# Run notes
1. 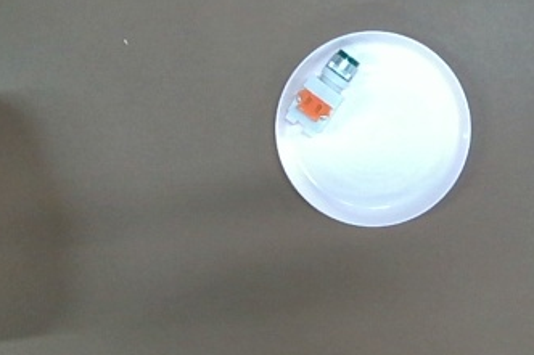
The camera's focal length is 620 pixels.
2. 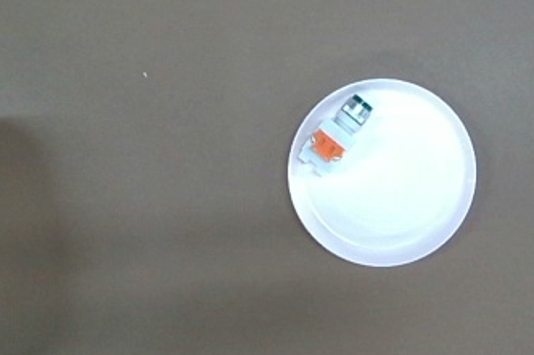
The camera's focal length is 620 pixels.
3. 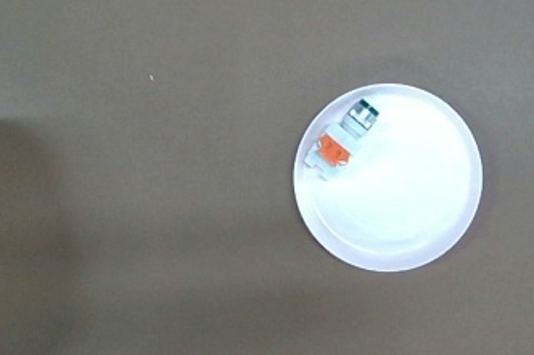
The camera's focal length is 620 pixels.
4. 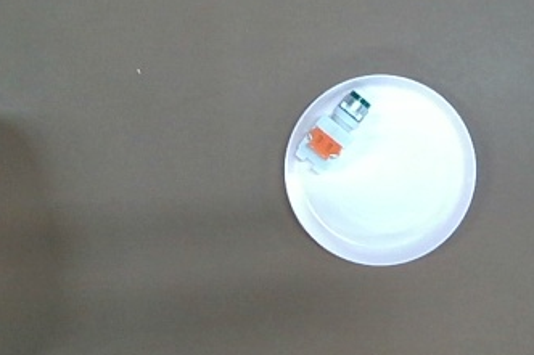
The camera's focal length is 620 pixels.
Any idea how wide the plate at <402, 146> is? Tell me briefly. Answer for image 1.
It's about 18.6 centimeters across.

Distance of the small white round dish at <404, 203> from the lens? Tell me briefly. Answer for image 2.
62.6 centimeters.

